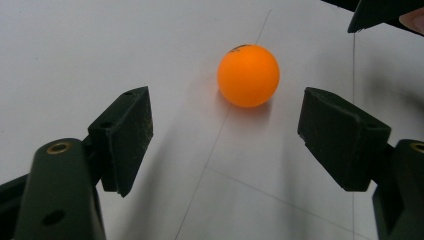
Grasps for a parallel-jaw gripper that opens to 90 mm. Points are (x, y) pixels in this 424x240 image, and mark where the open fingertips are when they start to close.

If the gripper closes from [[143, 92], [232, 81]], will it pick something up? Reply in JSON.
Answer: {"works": false, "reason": "finger_hits_object"}

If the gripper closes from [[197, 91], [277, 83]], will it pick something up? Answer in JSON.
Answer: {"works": true}

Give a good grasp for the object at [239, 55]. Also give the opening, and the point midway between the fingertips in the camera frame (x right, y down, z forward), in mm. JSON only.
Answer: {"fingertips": [[201, 72], [282, 109]], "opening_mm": 62, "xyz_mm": [20, -20, 150]}

